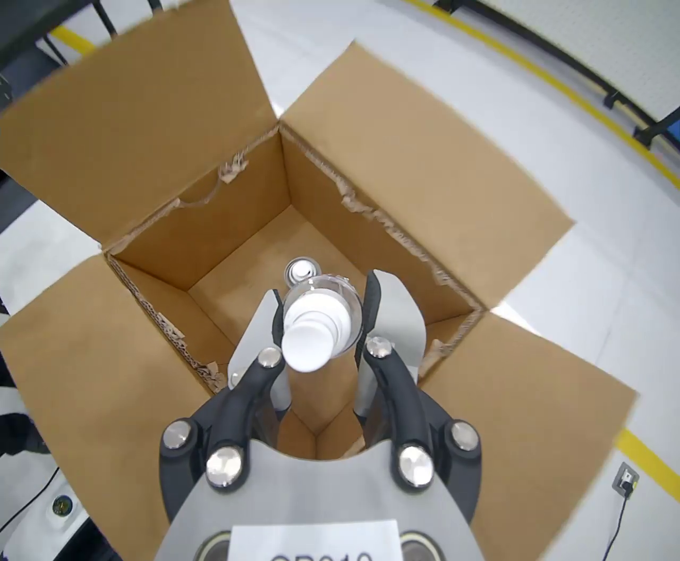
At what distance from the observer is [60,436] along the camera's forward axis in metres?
0.190

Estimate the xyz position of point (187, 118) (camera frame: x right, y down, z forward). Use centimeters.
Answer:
(-12.7, -14.8, 22.4)

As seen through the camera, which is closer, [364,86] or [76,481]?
[76,481]

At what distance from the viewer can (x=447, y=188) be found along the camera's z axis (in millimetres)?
253

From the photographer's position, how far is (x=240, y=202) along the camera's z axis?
1.101 ft

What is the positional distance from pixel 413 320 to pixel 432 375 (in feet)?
0.474

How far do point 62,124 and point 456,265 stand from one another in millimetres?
340

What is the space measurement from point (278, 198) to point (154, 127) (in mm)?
196

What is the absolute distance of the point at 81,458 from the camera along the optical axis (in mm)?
187

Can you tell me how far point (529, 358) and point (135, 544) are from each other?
12.94 inches

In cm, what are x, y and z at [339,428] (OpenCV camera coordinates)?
(1.1, 17.0, 29.9)

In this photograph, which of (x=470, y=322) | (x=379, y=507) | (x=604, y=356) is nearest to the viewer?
(x=379, y=507)

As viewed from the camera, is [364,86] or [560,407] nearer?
[560,407]

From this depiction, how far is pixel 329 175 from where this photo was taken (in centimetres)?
27.9

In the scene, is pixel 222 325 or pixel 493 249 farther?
pixel 222 325

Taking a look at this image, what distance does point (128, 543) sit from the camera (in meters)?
0.170

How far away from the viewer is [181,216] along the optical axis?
0.918 feet

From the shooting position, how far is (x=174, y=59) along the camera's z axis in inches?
7.54

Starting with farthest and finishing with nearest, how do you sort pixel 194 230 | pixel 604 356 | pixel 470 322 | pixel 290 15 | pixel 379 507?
pixel 290 15 → pixel 604 356 → pixel 194 230 → pixel 470 322 → pixel 379 507

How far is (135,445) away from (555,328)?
1.399m

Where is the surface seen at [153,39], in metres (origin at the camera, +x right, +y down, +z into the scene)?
(-0.132, -0.185, 0.176)

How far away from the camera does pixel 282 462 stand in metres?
0.061

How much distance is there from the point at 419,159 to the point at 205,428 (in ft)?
0.923
